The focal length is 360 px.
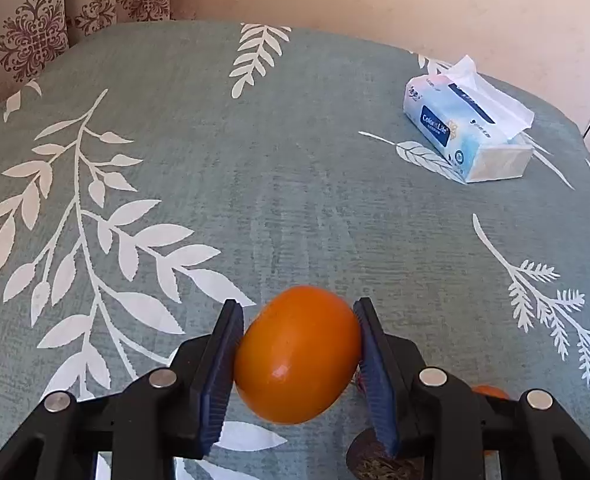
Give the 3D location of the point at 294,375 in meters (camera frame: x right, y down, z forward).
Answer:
(0.000, 0.037, 0.094)

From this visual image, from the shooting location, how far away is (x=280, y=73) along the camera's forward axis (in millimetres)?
375

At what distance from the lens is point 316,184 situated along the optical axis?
0.27 m

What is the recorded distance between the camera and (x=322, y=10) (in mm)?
891

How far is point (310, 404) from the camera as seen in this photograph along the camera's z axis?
0.10 metres

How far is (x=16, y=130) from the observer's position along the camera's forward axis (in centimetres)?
25.5

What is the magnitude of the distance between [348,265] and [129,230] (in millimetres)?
144

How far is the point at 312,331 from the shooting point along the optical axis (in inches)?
3.83

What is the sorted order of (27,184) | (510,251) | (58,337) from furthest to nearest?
(510,251) → (27,184) → (58,337)

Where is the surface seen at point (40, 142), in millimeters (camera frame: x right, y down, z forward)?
(-221, -80, 250)

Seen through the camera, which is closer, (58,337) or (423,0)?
(58,337)

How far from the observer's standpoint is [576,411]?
0.17 m

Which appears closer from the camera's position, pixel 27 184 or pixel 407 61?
pixel 27 184

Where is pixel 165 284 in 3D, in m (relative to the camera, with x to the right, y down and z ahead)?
(-0.075, 0.027, 0.203)

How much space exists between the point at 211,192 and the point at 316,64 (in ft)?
0.77

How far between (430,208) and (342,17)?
0.88 meters

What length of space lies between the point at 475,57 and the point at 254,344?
1.19m

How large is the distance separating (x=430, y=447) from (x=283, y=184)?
0.744 ft

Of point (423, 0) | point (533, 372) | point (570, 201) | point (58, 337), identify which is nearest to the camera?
point (58, 337)

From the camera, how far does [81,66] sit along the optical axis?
0.34 m

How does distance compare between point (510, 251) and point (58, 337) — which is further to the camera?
point (510, 251)

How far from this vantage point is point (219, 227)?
0.23 m

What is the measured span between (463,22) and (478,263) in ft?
3.25
